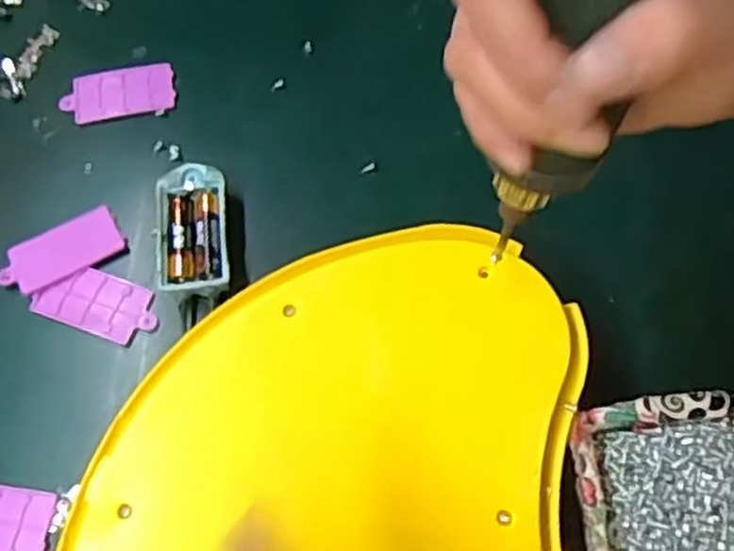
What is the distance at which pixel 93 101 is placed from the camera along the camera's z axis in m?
0.46

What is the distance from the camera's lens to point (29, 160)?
44.9cm

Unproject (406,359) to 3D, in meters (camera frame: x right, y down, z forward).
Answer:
(0.017, 0.038, 0.334)

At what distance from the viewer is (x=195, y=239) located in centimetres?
40.7

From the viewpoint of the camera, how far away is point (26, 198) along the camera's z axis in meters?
0.44

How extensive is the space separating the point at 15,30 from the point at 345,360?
336 mm

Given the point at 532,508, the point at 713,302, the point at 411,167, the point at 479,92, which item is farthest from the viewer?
the point at 411,167

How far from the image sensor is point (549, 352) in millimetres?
330

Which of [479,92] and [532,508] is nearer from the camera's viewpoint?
[479,92]

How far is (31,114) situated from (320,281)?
0.788ft

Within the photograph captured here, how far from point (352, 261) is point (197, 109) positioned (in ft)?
0.57

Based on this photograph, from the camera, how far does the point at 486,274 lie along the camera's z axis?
34.5 centimetres

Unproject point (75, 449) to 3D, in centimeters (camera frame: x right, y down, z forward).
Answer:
(-14.8, 8.8, 38.0)

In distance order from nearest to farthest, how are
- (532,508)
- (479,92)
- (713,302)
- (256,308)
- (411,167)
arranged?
(479,92) < (532,508) < (256,308) < (713,302) < (411,167)

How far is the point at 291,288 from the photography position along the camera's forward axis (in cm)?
34.8

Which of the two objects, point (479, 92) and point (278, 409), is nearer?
point (479, 92)

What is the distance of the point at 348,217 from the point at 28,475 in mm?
214

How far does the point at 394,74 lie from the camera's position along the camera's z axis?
1.557 feet

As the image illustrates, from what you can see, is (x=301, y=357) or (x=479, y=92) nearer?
(x=479, y=92)

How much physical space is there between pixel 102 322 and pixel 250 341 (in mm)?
108

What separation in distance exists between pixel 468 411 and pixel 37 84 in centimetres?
34.3

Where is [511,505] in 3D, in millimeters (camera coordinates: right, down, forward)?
(60, 95, 308)

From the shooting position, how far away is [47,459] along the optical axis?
0.38 metres
